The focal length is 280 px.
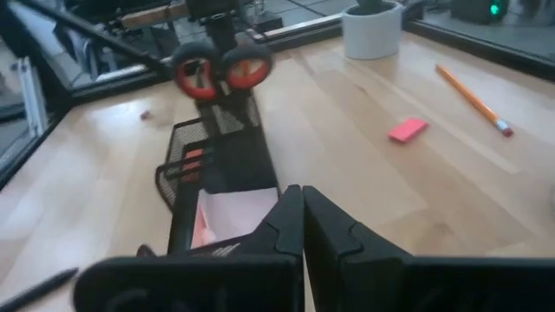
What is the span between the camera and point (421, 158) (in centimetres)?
27.9

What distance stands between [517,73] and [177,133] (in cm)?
44.8

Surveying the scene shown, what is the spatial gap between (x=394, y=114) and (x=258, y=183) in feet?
0.64

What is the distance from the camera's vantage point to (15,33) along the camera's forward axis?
1.620 feet

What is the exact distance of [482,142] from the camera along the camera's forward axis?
0.923 ft

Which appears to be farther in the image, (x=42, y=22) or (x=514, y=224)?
(x=42, y=22)

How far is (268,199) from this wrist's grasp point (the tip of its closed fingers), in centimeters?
15.2

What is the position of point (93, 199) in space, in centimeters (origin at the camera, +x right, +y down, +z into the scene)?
(-21.0, 4.9, 32.2)

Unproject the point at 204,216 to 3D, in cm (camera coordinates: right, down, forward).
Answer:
(-6.0, 5.0, 23.7)

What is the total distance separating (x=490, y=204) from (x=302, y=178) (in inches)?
6.23

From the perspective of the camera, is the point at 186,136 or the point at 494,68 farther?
the point at 494,68

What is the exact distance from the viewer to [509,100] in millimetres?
328

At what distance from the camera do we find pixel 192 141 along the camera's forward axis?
1.183 ft

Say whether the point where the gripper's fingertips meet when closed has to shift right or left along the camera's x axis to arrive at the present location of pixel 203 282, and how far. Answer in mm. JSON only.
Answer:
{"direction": "left", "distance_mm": 20}

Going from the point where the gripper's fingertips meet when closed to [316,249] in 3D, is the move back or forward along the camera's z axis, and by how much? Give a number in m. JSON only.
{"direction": "back", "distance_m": 0.026}

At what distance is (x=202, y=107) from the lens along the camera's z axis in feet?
0.78

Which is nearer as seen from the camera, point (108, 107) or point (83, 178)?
point (83, 178)

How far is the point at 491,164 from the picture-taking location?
25.6 cm

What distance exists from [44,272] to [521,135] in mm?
467

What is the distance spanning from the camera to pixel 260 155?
265 mm

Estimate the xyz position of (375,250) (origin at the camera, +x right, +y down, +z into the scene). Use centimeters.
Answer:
(2.2, 2.0, 6.2)

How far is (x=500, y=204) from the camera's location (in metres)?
0.22

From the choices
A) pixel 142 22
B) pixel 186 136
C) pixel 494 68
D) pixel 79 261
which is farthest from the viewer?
pixel 142 22

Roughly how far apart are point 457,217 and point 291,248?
0.21 meters

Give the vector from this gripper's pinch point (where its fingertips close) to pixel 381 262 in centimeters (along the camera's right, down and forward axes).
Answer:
(0.7, -0.1, -6.1)

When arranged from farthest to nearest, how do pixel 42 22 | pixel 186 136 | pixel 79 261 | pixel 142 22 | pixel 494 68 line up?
pixel 142 22 → pixel 42 22 → pixel 494 68 → pixel 186 136 → pixel 79 261

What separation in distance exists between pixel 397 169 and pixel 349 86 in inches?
7.71
